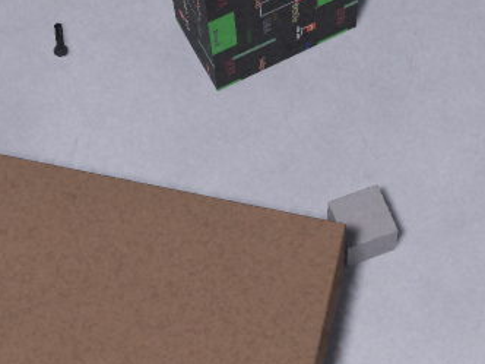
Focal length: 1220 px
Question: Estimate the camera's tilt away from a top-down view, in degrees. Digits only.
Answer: 25

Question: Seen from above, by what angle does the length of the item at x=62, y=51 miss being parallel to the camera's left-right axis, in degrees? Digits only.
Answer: 81

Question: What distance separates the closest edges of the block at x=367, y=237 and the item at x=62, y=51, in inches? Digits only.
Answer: 7.7

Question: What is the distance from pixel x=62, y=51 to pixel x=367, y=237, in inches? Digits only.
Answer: 9.0

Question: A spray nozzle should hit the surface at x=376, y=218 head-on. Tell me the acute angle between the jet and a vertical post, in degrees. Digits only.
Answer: 0

